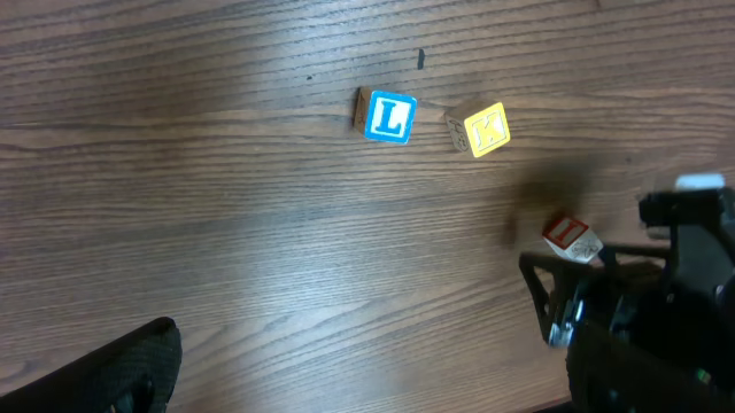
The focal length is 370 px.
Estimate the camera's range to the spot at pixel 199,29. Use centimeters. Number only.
21.7
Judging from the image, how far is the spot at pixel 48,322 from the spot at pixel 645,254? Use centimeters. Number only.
45.4
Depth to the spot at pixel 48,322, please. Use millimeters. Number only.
257
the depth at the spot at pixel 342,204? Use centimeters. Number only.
28.2
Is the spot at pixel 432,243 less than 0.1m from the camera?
nope
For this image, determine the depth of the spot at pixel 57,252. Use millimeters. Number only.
242
